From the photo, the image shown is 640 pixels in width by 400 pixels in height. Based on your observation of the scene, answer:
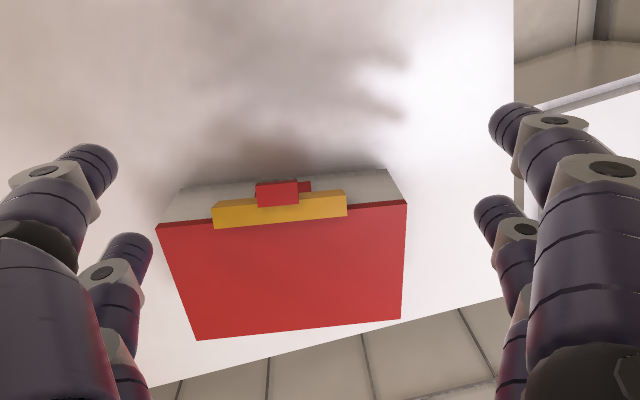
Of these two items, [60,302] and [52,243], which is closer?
[60,302]

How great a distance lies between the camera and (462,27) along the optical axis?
10.50 inches

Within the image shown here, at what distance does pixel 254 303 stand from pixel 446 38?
11.03 inches

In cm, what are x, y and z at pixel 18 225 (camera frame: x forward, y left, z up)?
(10.2, 9.2, -0.8)

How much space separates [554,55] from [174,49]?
1179 millimetres

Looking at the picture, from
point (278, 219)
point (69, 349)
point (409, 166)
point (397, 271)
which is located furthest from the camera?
point (409, 166)

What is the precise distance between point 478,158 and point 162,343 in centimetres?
43.3

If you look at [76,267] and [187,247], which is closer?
[76,267]

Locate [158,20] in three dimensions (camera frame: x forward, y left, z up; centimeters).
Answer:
(25.0, 12.1, 13.5)

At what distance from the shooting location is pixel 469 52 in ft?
0.907

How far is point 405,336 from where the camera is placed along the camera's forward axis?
3.192 feet

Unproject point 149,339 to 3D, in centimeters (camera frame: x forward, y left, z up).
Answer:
(42.0, 21.5, -17.6)

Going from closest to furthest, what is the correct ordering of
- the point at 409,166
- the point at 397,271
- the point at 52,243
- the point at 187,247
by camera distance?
the point at 52,243, the point at 187,247, the point at 397,271, the point at 409,166

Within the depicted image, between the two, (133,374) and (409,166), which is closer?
(133,374)

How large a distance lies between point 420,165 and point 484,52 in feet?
0.356

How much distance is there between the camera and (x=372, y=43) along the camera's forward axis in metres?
0.268

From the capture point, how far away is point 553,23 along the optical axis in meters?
1.011

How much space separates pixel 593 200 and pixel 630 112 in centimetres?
95.2

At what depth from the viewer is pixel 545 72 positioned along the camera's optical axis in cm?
93.2

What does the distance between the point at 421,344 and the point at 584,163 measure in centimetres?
95.1

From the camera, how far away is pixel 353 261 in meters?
0.289

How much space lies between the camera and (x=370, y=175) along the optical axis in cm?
31.4

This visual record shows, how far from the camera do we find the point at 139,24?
250 millimetres
